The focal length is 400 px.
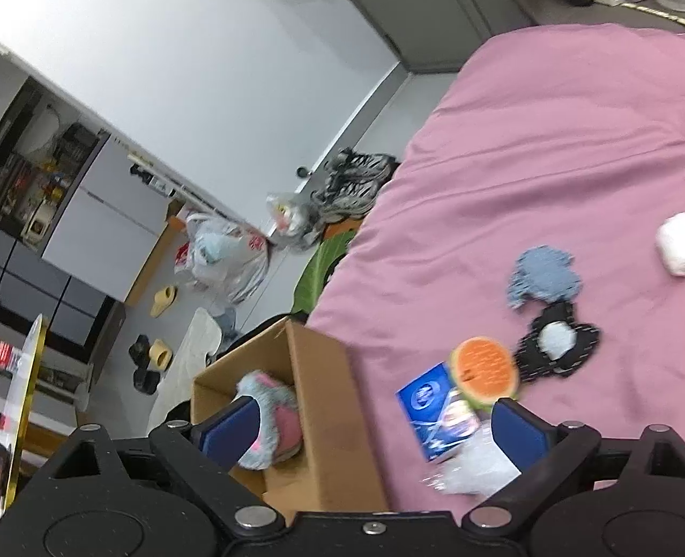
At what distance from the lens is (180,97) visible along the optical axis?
1.064m

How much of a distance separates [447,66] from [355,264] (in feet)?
4.007

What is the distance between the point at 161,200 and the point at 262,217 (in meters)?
1.167

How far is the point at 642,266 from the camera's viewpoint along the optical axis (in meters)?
0.243

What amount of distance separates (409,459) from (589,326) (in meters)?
0.180

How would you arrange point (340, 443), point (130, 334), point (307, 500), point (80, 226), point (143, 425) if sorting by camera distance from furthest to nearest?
point (130, 334), point (80, 226), point (143, 425), point (307, 500), point (340, 443)

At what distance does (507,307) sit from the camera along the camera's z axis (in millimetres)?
311

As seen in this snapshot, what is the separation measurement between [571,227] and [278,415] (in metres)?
0.313

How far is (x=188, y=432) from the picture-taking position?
90 millimetres

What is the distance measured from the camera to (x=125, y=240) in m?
2.105

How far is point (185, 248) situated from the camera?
64.96 inches

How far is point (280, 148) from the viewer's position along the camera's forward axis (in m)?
1.314

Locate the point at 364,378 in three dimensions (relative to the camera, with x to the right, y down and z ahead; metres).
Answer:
(0.021, 0.096, 0.380)

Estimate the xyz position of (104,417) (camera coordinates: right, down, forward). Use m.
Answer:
(-1.419, 0.777, 1.944)

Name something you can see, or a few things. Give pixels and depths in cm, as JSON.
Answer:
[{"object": "small white roll", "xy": [684, 242], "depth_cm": 20.9}, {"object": "blue packet", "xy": [435, 412], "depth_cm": 29.4}, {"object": "round watermelon-slice toy", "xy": [484, 366], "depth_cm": 28.1}]

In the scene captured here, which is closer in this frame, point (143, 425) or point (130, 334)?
point (143, 425)

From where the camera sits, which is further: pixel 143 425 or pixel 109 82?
pixel 143 425

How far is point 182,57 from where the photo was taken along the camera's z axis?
1.015 metres
